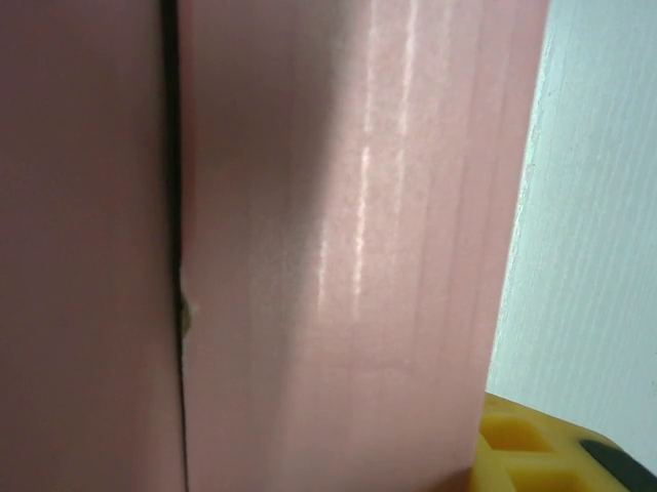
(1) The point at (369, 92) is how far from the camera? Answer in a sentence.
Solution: The range from the camera to the point at (369, 92) is 42 mm.
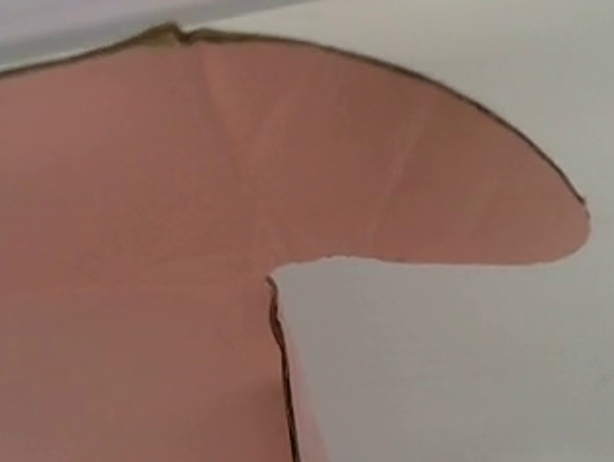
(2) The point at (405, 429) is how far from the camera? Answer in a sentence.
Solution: The range from the camera to the point at (405, 429) is 258 mm.
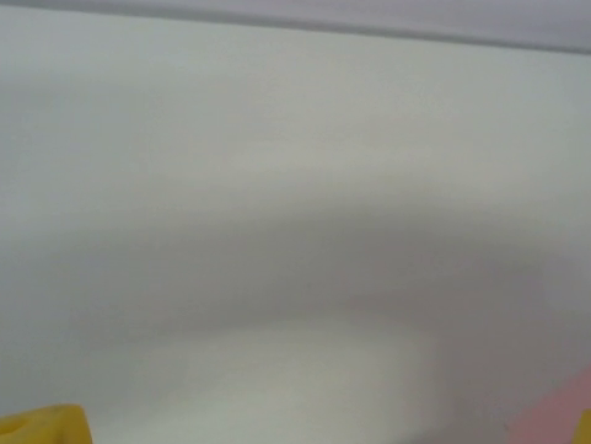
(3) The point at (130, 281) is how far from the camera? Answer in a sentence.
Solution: The range from the camera to the point at (130, 281) is 268 mm.
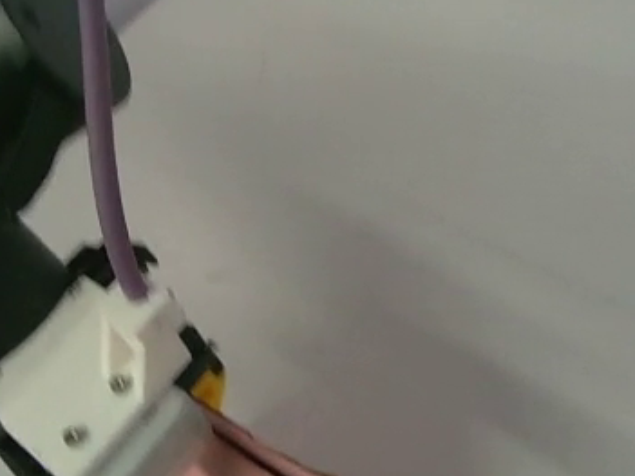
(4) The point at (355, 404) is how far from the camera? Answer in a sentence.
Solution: The range from the camera to the point at (355, 404) is 382 mm.
